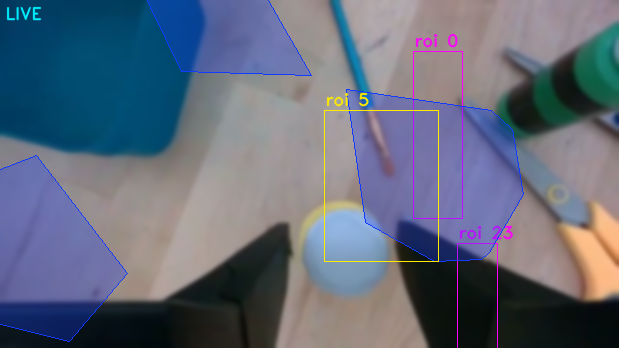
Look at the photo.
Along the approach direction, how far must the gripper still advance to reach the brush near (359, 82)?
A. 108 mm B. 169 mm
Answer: A. 108 mm
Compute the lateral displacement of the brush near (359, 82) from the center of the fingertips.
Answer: right 20 mm
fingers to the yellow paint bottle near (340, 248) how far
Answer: 15 mm
